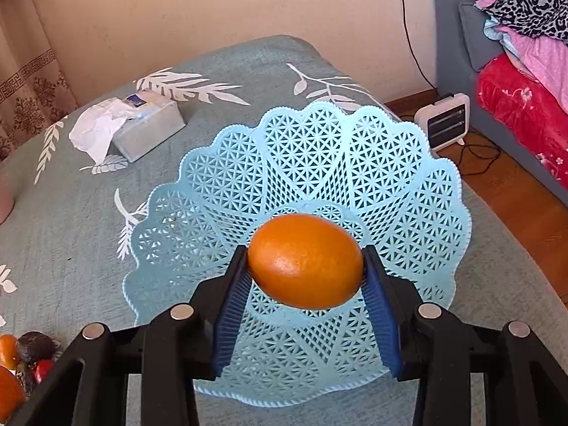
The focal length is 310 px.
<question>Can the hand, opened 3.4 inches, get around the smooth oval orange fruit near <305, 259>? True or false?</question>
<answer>true</answer>
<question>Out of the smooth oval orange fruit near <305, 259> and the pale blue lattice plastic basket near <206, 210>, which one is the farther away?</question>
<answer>the pale blue lattice plastic basket</answer>
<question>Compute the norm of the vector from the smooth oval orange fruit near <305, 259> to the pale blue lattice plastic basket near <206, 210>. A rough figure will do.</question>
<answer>16 centimetres</answer>
